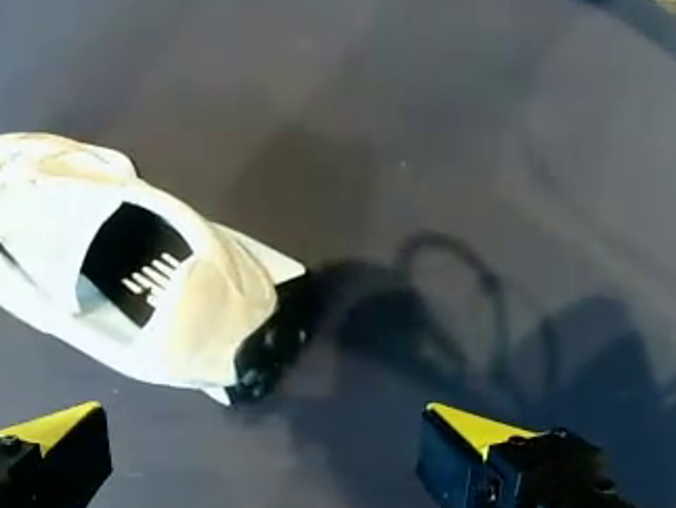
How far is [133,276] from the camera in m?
0.228

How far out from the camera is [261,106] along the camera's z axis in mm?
288

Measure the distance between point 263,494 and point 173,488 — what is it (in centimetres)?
6.0

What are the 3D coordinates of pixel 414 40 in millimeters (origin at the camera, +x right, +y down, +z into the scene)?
(59, -150, 288)

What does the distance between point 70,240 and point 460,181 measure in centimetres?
22.1

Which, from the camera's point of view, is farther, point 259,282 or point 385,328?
point 385,328

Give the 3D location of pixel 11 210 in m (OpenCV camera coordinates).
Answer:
(-0.165, -0.022, 0.181)

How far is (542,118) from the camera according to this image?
0.882ft

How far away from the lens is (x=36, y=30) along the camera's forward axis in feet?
1.109

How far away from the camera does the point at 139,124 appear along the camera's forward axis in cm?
29.6

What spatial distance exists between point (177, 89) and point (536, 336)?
0.297 m

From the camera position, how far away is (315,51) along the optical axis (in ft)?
0.963

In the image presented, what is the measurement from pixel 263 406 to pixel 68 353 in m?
0.148

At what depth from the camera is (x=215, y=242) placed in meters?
0.177

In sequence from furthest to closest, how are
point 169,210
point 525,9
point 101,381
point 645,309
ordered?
point 525,9
point 101,381
point 645,309
point 169,210

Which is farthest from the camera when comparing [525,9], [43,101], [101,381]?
[43,101]

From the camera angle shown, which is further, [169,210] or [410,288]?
[410,288]

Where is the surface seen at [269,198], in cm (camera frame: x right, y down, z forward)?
(-4.2, -3.5, 27.4)

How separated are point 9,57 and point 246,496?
0.466 metres

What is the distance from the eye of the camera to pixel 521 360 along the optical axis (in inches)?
9.52

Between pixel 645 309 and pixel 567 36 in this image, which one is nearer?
pixel 645 309

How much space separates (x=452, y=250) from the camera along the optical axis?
25.8 cm

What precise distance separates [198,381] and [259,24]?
0.266m
